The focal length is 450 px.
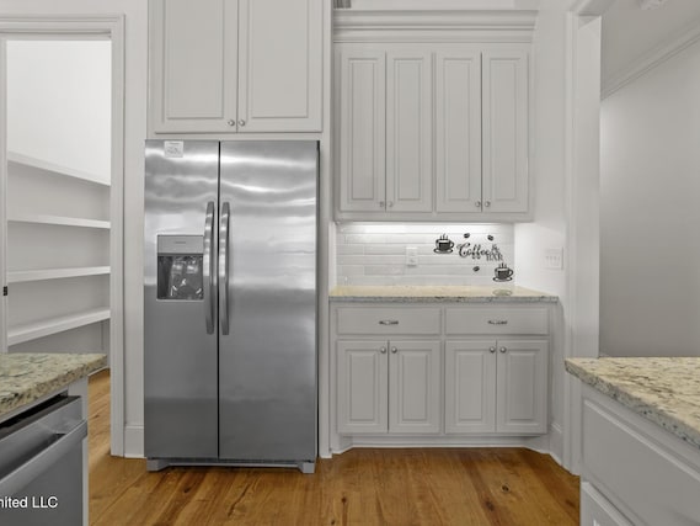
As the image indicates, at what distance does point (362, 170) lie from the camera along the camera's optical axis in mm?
2963

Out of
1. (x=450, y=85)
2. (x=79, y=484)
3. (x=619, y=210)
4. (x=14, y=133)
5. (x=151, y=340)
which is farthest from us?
(x=619, y=210)

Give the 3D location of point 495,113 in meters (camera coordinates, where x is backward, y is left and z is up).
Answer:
(-2.95, -0.94, 0.96)

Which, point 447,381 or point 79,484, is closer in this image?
point 79,484

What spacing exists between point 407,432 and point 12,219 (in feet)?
10.1

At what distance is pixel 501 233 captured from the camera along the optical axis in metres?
3.33

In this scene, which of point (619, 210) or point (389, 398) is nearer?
point (389, 398)

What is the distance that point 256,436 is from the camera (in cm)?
243

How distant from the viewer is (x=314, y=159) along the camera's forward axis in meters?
2.43

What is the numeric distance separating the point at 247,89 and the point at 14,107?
2272mm

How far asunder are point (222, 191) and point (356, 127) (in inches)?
40.8

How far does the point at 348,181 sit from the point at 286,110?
2.04ft

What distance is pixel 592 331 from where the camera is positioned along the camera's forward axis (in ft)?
8.24

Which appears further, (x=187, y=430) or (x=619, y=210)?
(x=619, y=210)

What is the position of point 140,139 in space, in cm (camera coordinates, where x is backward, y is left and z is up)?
(-267, 124, 73)

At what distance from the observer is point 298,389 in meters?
2.44

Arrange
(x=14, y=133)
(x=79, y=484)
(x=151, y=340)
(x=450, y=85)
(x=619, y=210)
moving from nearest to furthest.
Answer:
(x=79, y=484) → (x=151, y=340) → (x=450, y=85) → (x=14, y=133) → (x=619, y=210)

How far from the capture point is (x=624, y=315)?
423cm

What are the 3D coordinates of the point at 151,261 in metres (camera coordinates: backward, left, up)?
(-2.41, 1.06, 0.01)

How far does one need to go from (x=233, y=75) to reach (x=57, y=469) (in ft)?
7.17

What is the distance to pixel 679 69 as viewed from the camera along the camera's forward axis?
140 inches

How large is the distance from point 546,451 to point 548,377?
0.44 meters

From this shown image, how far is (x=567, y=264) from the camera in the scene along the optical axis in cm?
252
